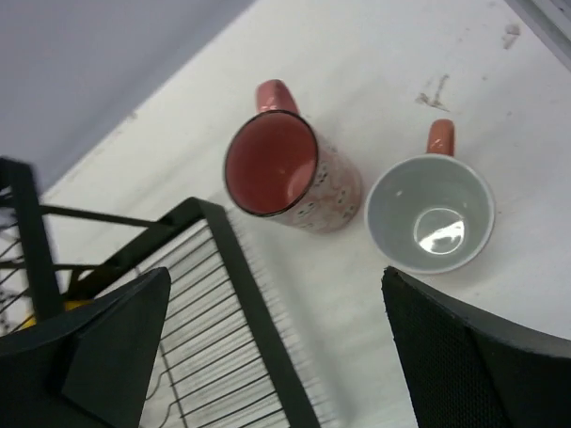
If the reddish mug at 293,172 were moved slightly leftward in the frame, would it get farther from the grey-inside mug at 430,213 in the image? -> yes
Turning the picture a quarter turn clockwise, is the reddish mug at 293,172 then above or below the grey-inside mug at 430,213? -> above
